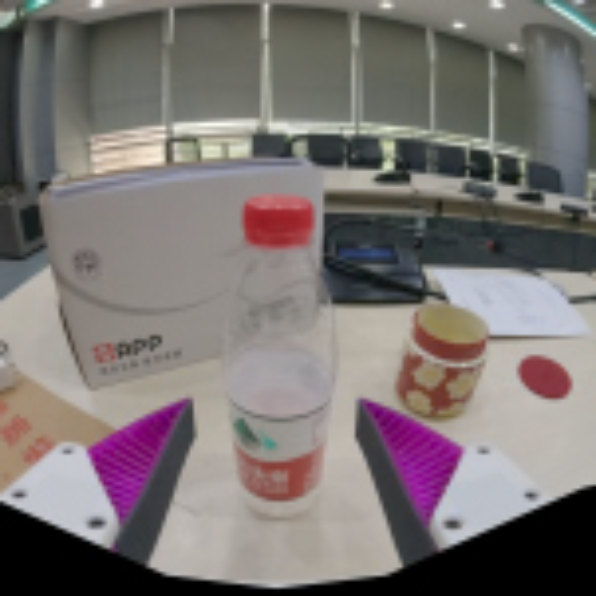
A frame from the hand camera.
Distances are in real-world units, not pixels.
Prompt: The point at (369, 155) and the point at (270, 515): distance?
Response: 5.08m

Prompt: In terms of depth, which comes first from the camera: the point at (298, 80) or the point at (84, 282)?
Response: the point at (84, 282)

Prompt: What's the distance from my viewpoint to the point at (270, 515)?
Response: 0.22m

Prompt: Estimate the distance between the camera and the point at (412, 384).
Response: 0.32m

